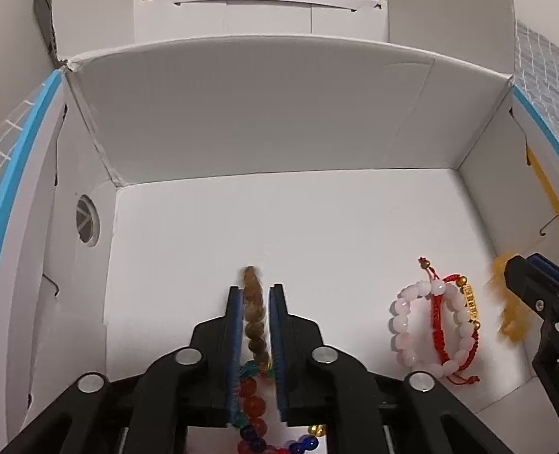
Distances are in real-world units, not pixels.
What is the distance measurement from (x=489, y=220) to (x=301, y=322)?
0.813ft

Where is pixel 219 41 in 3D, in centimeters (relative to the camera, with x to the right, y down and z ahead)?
(-3.2, -10.3, 14.9)

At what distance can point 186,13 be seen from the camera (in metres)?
0.309

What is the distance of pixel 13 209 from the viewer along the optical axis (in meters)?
0.092

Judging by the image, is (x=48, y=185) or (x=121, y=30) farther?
(x=121, y=30)

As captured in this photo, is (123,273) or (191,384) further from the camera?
(123,273)

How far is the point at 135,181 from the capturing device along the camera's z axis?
0.232m

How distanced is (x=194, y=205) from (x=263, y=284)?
8.1 centimetres

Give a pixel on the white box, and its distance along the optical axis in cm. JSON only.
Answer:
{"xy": [307, 214], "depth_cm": 24.0}

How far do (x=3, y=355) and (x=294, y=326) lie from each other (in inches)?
4.19

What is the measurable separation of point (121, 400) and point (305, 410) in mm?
45

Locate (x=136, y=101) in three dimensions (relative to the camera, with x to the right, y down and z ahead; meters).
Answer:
(-0.088, -0.078, 0.170)

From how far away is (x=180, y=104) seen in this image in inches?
7.11

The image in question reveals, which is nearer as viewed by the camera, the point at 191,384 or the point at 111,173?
the point at 191,384

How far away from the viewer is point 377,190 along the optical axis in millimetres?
260

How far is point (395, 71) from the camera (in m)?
0.183

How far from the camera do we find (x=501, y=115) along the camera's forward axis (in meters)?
0.211

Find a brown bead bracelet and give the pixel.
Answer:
(253, 322)

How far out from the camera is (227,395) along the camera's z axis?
6.6 cm
